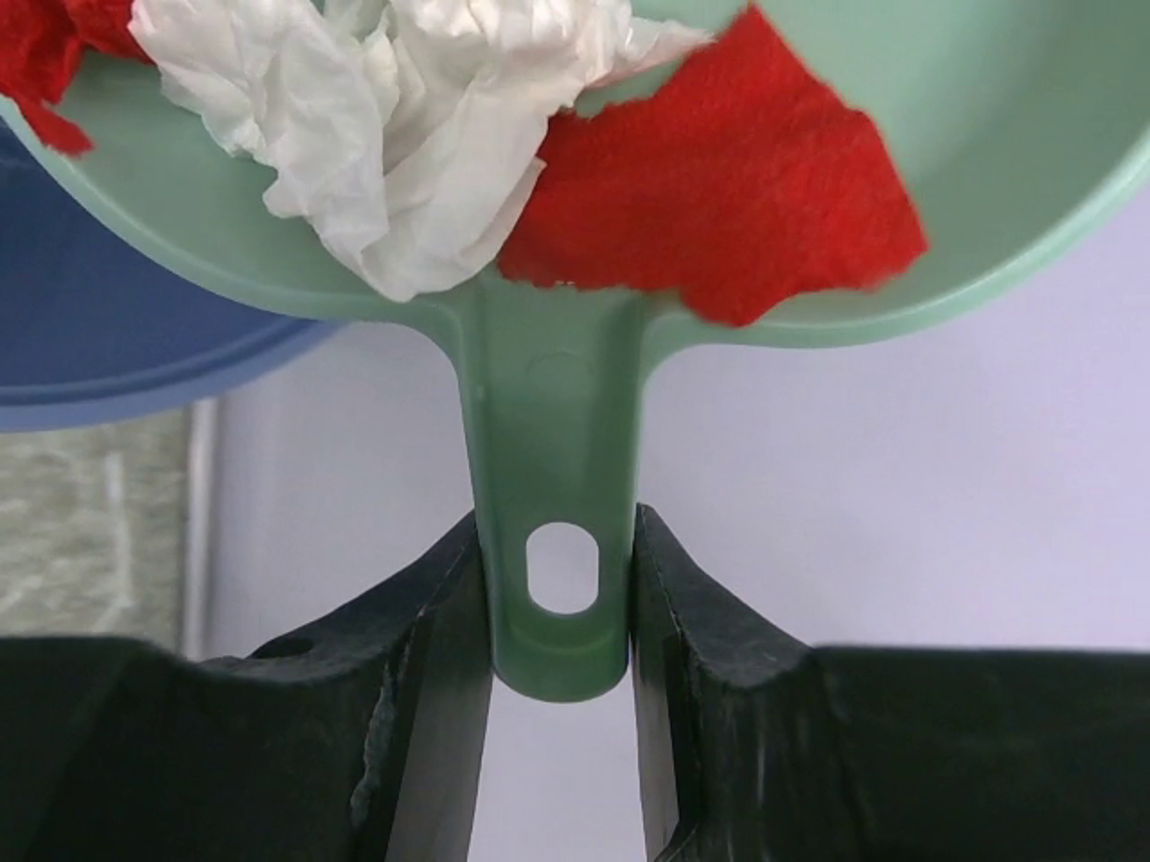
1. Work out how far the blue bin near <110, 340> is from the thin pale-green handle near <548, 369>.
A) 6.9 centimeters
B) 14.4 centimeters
B
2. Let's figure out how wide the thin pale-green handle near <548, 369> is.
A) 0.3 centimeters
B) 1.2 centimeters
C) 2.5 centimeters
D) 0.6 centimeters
C
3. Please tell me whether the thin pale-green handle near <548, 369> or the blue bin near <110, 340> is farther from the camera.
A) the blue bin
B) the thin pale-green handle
A
